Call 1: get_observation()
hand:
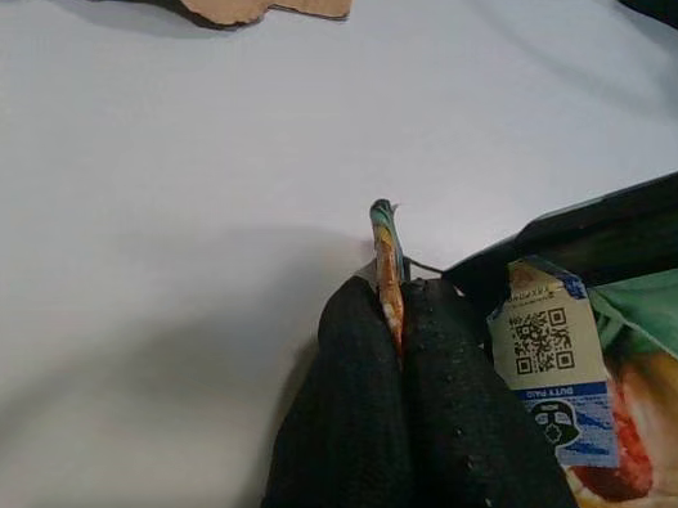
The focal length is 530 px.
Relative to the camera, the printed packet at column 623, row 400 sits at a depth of 0.080 m.
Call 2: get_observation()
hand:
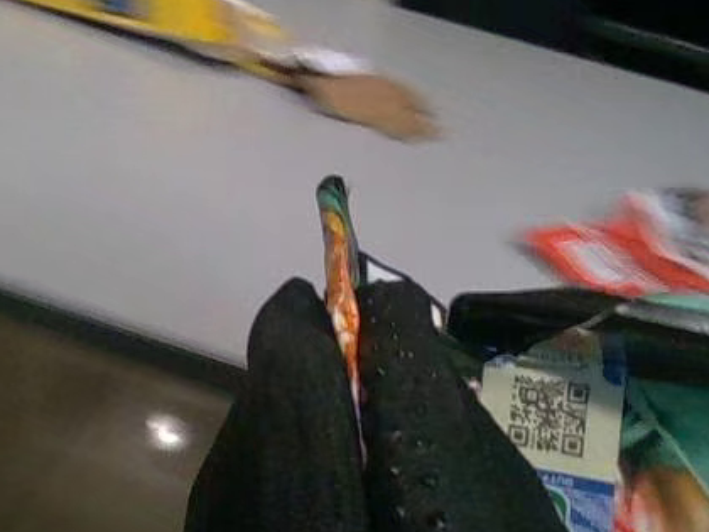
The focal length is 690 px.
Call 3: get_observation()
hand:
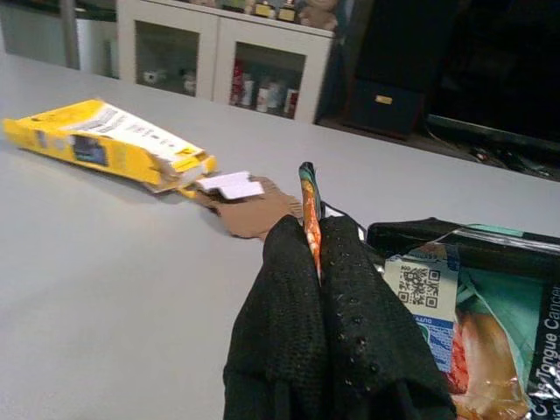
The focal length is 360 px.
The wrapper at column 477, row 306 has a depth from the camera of 0.100 m.
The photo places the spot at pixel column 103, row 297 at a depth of 0.224 m.
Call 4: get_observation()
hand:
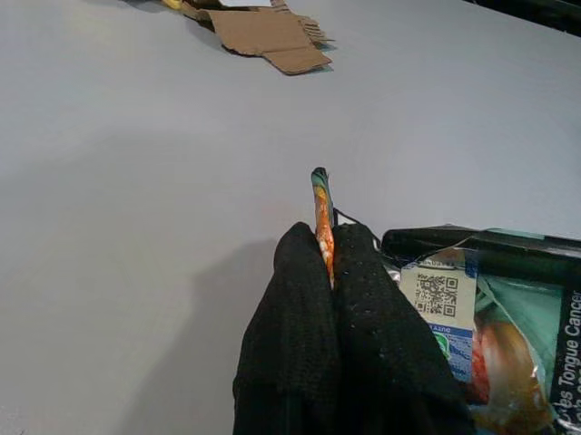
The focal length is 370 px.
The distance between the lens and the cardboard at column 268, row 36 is 0.256 m.
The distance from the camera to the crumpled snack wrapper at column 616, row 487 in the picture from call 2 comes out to 0.108 m.
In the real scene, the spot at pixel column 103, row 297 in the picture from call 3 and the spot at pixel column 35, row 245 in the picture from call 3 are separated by 0.080 m, point to point.
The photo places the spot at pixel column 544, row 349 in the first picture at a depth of 0.089 m.
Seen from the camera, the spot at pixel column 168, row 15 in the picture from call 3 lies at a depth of 1.126 m.
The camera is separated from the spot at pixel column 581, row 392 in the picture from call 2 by 0.109 m.
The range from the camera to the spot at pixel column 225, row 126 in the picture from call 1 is 0.141 m.
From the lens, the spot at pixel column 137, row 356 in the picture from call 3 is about 0.192 m away.
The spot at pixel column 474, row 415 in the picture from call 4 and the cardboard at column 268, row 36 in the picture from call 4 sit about 0.250 m from each other.
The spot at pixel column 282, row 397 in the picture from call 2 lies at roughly 0.067 m from the camera.
